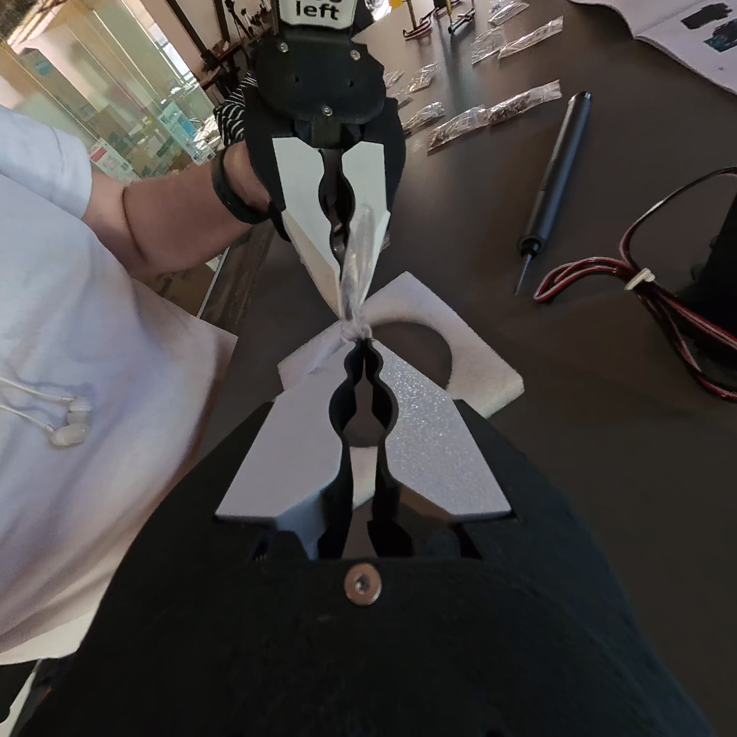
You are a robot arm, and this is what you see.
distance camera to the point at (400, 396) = 3.8 in.
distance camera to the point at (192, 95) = 126.0 in.
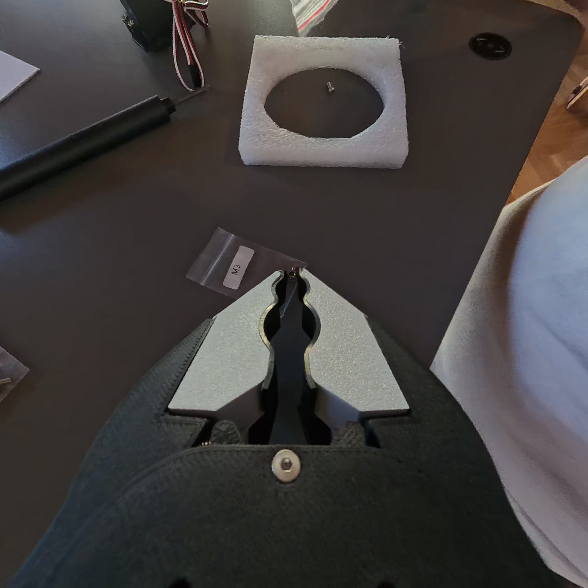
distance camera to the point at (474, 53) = 8.3 in.
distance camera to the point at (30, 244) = 6.6 in.
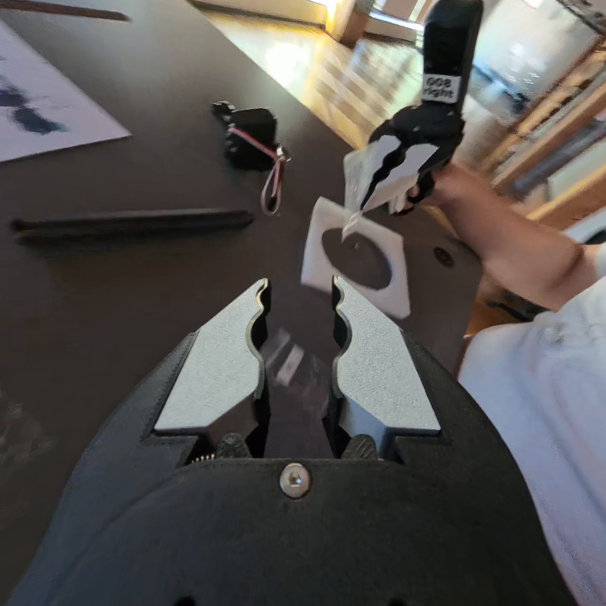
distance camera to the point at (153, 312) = 6.8 in.
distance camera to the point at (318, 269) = 9.3 in.
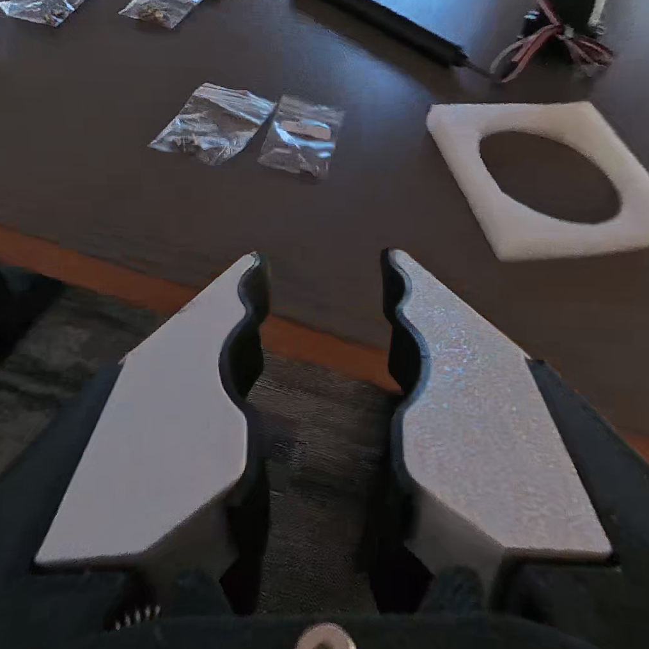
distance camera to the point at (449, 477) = 2.9 in.
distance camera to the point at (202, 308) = 4.3 in.
